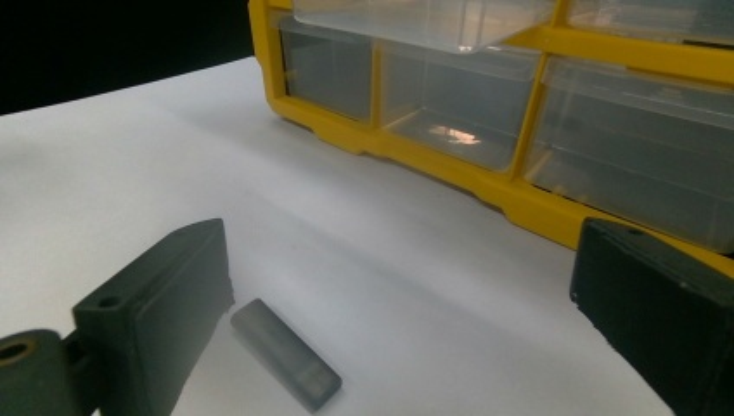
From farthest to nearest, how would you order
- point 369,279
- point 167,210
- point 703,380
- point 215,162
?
point 215,162 → point 167,210 → point 369,279 → point 703,380

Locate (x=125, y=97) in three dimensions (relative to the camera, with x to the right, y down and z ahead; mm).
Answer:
(-286, -130, 443)

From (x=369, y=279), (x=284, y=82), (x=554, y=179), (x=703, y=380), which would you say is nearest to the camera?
(x=703, y=380)

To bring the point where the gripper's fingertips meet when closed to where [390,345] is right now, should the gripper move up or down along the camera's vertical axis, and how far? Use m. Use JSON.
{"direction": "down", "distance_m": 0.059}

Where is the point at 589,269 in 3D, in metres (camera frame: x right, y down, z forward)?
(0.052, 0.015, 0.088)

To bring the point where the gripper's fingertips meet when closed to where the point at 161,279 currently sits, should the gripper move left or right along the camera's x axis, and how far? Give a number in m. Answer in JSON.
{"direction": "left", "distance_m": 0.045}

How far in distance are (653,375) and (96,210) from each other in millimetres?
312

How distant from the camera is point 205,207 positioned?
0.266 meters

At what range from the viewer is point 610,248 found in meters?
0.081

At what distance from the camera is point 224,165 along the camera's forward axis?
1.026 feet

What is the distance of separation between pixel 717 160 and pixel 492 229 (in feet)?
0.377

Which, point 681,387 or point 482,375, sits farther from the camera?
point 482,375

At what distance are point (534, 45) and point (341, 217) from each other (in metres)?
0.153

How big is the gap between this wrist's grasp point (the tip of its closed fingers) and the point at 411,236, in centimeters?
13.0

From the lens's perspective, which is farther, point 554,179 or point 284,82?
point 284,82

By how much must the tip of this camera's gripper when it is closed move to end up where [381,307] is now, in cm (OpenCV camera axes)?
(-0.1, 4.6, 8.4)

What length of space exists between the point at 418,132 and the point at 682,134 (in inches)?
6.26

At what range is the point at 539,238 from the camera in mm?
239

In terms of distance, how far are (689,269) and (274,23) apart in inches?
13.63

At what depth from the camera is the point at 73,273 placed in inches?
8.42

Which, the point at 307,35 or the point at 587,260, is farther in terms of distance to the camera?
the point at 307,35

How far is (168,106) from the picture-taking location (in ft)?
1.374

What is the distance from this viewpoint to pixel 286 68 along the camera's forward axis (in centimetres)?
36.2

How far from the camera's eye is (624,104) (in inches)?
7.16

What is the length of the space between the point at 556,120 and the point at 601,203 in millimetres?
56

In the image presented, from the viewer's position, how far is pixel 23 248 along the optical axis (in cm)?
23.0

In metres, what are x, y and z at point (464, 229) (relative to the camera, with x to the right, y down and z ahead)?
(0.065, 0.015, 0.247)
